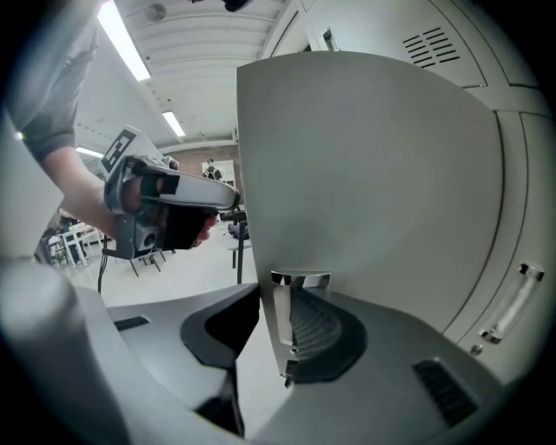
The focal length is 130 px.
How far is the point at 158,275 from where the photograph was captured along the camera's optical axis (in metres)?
1.546

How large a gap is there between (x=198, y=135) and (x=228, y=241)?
14.194ft

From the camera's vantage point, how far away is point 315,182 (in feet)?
0.299

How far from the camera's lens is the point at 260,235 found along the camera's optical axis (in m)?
0.100

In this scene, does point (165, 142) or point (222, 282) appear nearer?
point (222, 282)

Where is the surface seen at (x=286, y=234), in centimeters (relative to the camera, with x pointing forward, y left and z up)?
(9.9, -0.8, -1.0)

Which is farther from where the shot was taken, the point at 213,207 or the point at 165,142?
the point at 165,142

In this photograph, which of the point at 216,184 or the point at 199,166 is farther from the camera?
the point at 199,166

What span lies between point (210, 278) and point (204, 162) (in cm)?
402.9

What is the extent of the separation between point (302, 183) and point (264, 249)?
0.189ft

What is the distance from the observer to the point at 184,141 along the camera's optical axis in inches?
134.91

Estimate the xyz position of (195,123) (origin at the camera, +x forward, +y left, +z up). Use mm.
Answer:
(2807, 2227, 2682)

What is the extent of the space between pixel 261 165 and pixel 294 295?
0.105 meters

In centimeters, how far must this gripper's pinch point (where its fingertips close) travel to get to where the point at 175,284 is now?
206.4

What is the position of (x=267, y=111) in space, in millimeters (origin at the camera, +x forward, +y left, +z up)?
(84, 7, 84)

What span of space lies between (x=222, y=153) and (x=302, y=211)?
500.8cm

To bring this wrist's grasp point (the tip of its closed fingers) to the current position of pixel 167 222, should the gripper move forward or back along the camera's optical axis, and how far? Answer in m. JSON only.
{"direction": "forward", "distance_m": 0.033}

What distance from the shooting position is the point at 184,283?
1.451m

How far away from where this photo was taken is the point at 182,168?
3.795 meters

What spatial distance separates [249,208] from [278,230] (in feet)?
0.091

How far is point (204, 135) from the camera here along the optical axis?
11.775ft

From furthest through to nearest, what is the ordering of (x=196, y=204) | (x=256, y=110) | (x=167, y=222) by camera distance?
(x=167, y=222) → (x=196, y=204) → (x=256, y=110)

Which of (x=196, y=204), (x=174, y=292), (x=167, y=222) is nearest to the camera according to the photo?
(x=196, y=204)

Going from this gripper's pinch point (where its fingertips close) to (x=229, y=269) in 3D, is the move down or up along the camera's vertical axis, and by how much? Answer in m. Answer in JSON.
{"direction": "down", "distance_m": 0.650}

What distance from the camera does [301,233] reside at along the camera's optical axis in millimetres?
98

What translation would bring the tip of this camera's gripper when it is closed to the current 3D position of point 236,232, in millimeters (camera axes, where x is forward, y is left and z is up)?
(1014, 340, -52)

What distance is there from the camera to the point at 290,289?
0.099 meters
